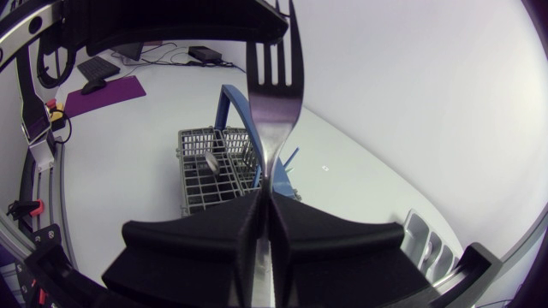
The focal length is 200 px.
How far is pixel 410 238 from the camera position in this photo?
362 mm

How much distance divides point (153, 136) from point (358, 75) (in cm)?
69.9

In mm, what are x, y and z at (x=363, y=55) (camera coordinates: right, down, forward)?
(352, -322, 588)

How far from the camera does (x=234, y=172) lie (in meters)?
0.26

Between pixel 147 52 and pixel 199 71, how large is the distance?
0.54 metres

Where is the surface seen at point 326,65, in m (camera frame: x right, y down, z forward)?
(0.241, -0.314, 0.705)

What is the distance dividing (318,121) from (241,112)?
1.963 ft

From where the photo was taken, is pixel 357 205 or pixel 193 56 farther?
pixel 193 56

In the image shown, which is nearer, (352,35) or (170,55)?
(352,35)

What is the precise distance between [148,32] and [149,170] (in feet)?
1.22

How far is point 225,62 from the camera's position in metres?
1.06

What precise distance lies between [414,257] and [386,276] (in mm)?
462

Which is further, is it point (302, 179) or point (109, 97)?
point (109, 97)

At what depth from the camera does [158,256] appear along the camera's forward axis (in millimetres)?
38

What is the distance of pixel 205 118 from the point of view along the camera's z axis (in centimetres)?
57.3

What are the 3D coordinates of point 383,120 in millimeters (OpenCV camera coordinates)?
(426, -87, 615)

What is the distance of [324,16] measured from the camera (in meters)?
0.63

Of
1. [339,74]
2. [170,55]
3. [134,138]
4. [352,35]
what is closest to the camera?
[134,138]

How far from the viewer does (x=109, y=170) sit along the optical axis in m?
0.32

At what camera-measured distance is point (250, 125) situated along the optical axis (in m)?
0.19

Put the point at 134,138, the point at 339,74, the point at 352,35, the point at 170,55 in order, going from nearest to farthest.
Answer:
the point at 134,138 < the point at 352,35 < the point at 339,74 < the point at 170,55

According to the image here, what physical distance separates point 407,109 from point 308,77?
0.42 meters

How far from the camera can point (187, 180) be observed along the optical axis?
0.23 m
